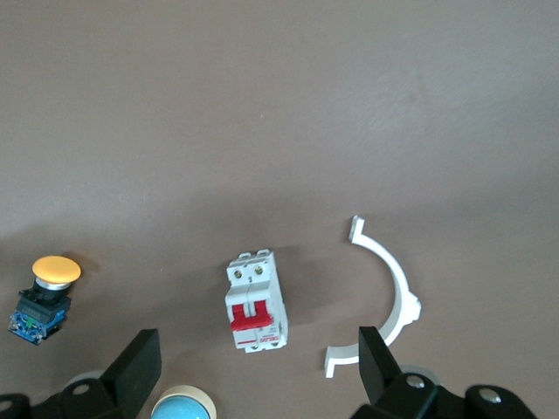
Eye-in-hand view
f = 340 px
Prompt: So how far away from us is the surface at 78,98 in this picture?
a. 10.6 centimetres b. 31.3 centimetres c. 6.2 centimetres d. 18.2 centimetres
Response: b

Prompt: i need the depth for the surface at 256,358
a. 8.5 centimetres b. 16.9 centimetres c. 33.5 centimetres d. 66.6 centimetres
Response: c

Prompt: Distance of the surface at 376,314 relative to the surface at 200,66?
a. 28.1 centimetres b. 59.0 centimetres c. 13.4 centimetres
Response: a

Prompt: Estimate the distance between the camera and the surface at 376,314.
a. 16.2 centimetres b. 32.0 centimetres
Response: b

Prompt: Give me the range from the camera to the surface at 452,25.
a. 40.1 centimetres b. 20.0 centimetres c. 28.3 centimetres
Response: c

